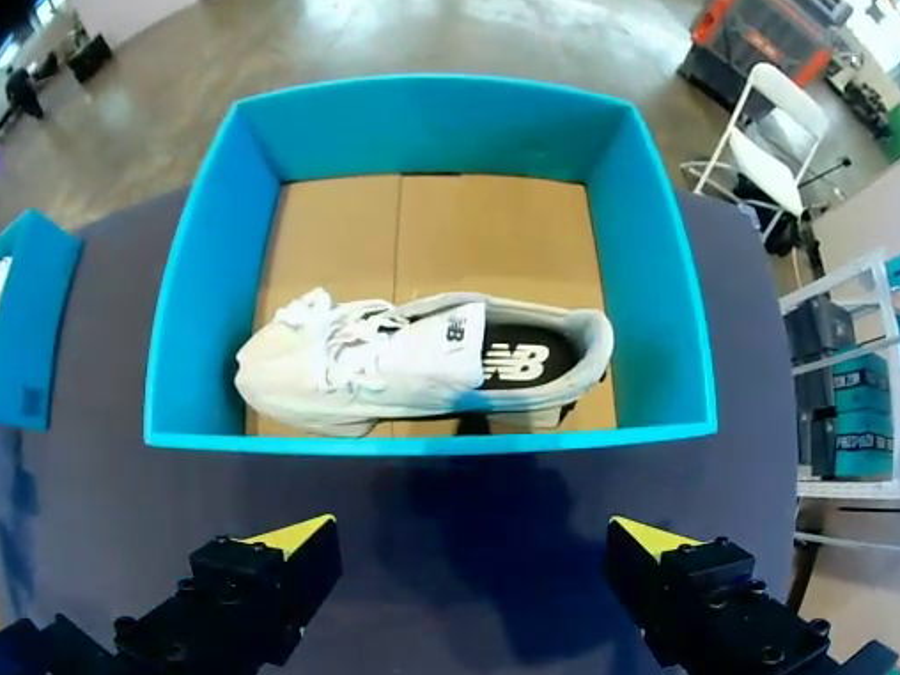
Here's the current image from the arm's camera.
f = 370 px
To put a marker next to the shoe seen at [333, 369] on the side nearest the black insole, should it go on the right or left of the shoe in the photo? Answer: right
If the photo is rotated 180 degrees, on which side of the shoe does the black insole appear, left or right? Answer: left
